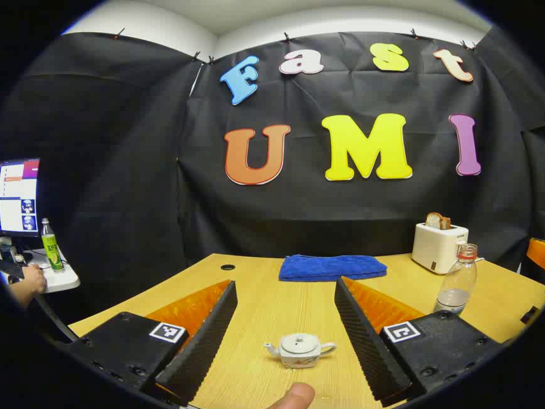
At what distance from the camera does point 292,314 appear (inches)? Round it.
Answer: 16
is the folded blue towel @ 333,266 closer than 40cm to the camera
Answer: No.
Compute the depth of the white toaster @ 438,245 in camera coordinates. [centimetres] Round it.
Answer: 43
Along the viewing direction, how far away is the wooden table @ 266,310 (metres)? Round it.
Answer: 0.41
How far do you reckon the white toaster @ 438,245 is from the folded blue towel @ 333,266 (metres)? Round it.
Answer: 0.34
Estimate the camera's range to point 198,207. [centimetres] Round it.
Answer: 89
